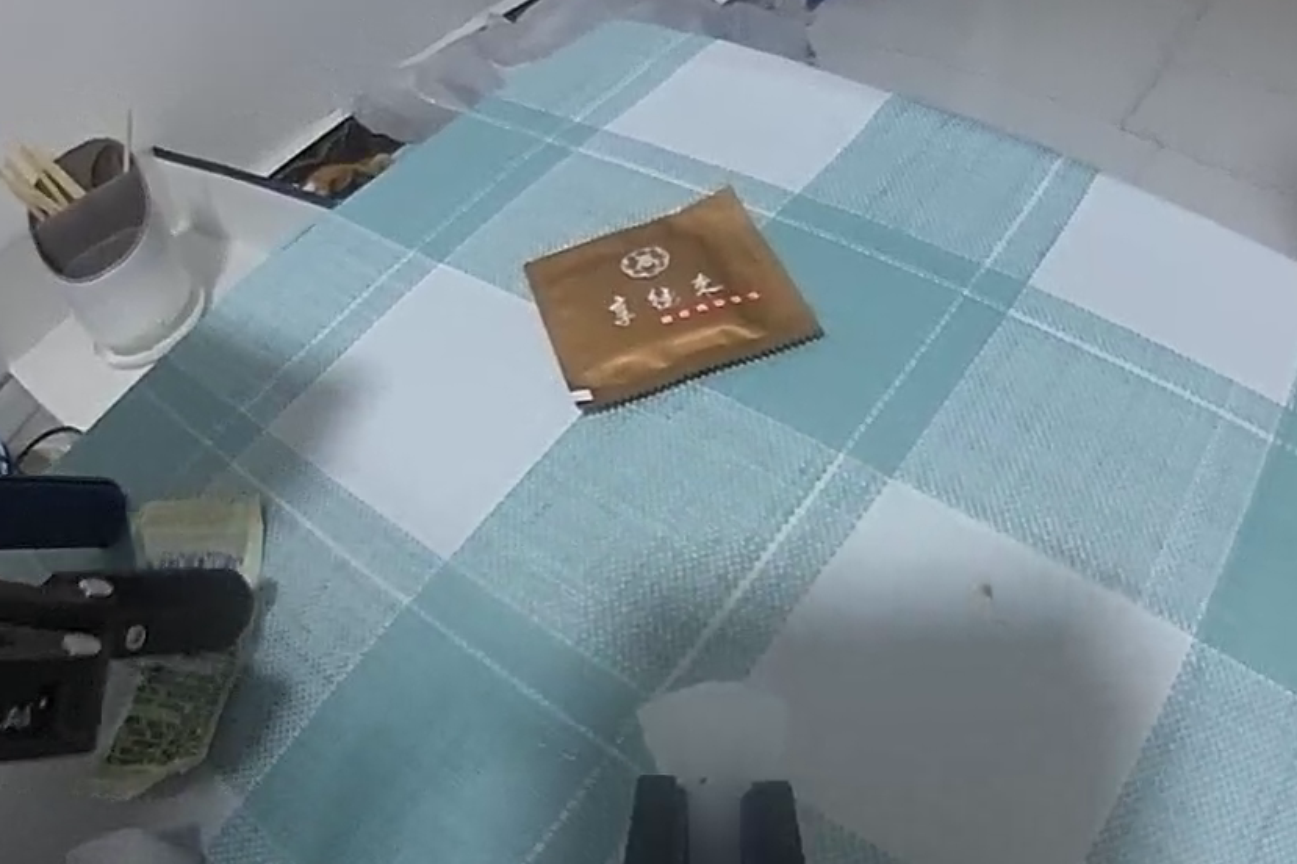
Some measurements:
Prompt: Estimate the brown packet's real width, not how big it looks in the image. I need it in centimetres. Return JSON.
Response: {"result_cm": 6.3}

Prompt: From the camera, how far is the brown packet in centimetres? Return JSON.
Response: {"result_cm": 24.4}

